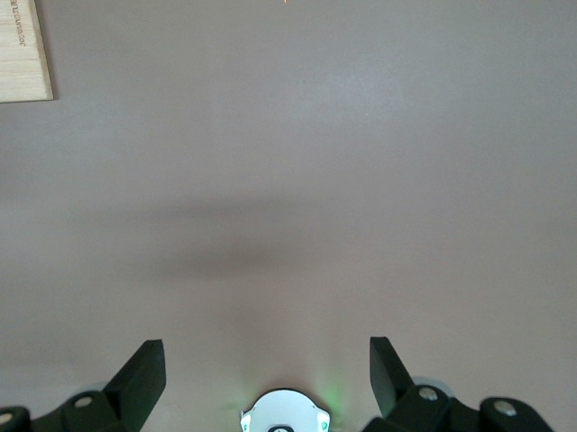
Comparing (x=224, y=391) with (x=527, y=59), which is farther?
(x=224, y=391)

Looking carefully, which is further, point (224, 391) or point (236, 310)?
point (224, 391)

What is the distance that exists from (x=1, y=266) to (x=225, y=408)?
21.30 inches

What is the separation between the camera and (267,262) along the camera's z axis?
66.7cm

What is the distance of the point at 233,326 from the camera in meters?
0.703

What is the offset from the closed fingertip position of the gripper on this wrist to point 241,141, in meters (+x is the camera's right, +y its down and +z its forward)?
(-0.077, -0.193, 0.451)

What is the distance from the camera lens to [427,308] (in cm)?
68.0

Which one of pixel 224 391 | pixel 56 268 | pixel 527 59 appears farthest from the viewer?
pixel 224 391

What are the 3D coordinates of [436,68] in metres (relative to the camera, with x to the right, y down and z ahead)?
(0.243, -0.247, 0.576)

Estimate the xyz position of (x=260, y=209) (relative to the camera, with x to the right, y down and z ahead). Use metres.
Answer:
(-0.056, -0.015, 0.643)

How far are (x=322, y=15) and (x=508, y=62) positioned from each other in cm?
31.6

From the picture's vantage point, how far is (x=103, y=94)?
0.602 meters

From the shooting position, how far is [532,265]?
65.2 centimetres

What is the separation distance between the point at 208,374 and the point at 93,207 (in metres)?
0.412

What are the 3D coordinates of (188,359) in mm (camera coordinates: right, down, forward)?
(-213, 297, 725)

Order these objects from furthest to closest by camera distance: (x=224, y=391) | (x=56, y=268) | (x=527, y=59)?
1. (x=224, y=391)
2. (x=56, y=268)
3. (x=527, y=59)

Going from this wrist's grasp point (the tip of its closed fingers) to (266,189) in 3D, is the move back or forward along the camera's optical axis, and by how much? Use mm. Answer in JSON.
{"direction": "forward", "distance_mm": 470}

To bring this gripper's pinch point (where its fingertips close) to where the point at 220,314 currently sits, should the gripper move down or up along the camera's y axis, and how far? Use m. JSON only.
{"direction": "down", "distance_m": 0.135}

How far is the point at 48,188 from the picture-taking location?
64.5 centimetres

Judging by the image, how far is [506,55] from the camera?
568 mm

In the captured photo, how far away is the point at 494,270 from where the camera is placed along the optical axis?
0.657 m

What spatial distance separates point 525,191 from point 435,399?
650 millimetres

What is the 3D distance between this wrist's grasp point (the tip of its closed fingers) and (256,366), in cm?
61.8

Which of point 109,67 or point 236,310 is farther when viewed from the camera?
point 236,310

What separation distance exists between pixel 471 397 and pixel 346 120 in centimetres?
62.8

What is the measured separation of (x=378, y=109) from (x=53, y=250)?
666mm

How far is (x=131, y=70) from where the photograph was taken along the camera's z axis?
591 millimetres
